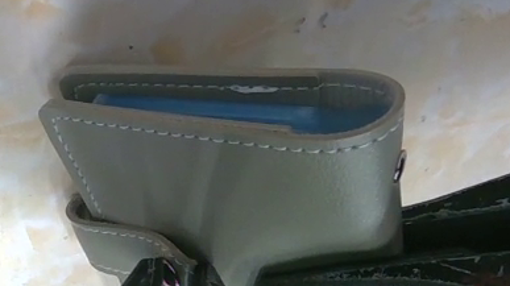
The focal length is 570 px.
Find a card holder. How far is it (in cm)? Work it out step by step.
Position in the image: (239, 194)
Endpoints: (73, 178), (397, 183)
Span in pixels = sqrt((397 - 73)**2 + (183 - 178)**2) = 324 px
Actual span ~ 7.2 cm
Depth = focal length * actual span / span in pixels = 570 * 7.2 / 324 = 12.7 cm
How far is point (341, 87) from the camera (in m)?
0.11
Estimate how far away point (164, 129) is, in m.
0.11
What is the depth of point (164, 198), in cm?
12.8
